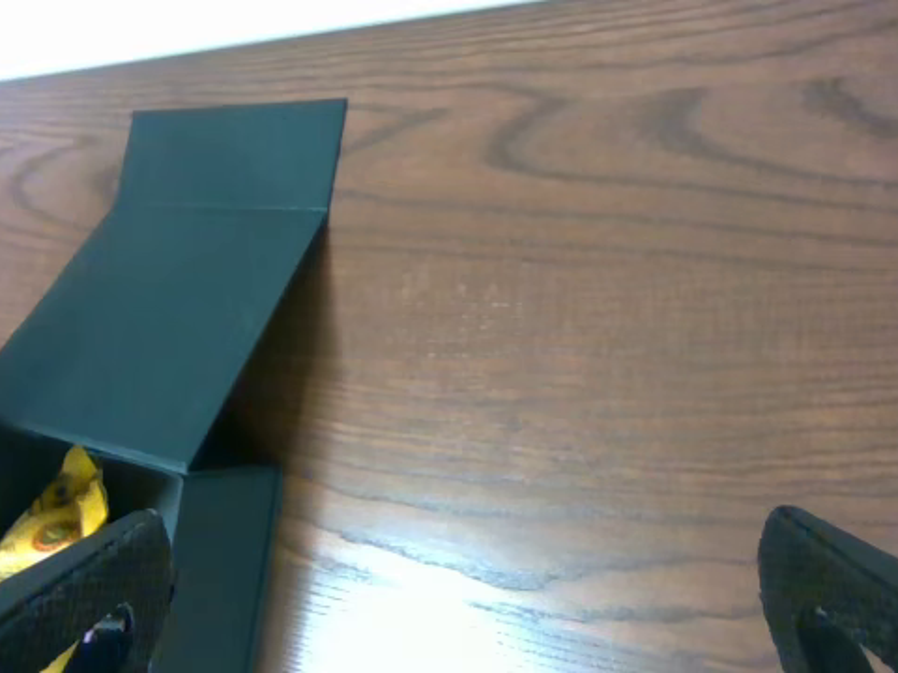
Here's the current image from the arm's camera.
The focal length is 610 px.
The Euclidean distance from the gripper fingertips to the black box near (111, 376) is 33.8 cm.
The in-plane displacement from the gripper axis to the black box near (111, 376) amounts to 20.8 cm left and 10.3 cm down.
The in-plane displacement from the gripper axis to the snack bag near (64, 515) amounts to 26.3 cm left and 20.7 cm down.
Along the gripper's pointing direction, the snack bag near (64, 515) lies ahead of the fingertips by 24.2 cm.
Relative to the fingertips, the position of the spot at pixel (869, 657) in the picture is lower.
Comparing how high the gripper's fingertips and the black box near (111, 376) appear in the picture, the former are lower.
